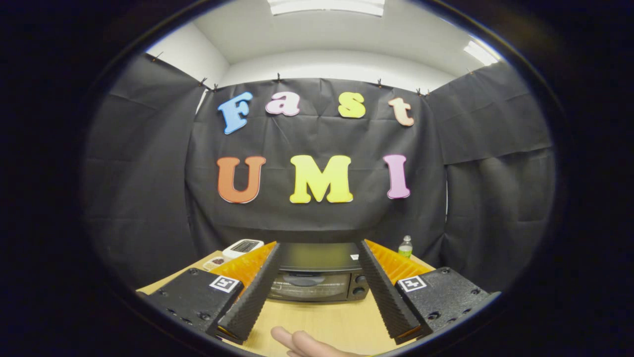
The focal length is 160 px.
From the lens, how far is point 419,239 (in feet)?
2.642

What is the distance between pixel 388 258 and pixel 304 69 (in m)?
1.490

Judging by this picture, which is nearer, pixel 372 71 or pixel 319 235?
pixel 319 235

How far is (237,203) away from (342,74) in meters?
1.363

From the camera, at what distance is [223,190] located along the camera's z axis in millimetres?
815

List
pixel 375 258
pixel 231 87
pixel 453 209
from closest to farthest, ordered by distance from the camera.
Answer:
pixel 375 258 < pixel 453 209 < pixel 231 87

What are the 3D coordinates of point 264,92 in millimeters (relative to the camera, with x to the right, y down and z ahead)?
(-421, -750, 952)

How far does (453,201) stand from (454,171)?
0.729 feet

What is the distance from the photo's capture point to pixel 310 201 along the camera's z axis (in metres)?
0.843

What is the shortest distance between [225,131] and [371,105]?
1043mm

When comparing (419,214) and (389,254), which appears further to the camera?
(419,214)

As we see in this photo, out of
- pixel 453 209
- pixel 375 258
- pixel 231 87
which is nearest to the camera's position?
pixel 375 258

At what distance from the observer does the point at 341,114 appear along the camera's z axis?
95.9 centimetres

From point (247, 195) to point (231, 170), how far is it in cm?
20.8

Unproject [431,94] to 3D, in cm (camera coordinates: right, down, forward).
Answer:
(92.9, -83.9, 88.7)

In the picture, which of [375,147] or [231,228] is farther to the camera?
[375,147]

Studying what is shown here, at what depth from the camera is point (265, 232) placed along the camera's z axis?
77.9 cm

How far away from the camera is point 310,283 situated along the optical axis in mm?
327

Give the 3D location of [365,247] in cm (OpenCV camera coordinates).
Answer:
(3.8, 6.7, 12.5)

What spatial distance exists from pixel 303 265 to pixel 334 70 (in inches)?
59.39

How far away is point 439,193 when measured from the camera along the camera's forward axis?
0.829 metres

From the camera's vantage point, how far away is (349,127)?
94.6 cm

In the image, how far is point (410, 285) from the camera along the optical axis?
5.6cm
